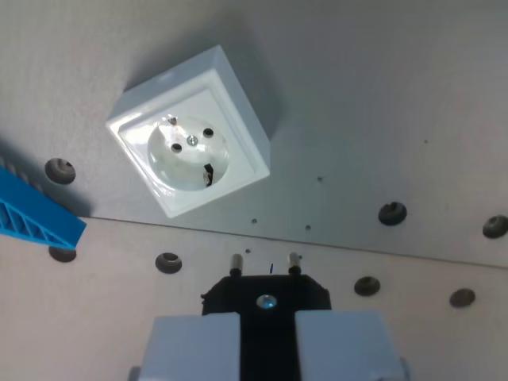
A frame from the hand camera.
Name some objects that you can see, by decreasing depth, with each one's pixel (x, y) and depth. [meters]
blue plastic part: [25, 213]; 0.274 m
white power socket: [194, 136]; 0.252 m

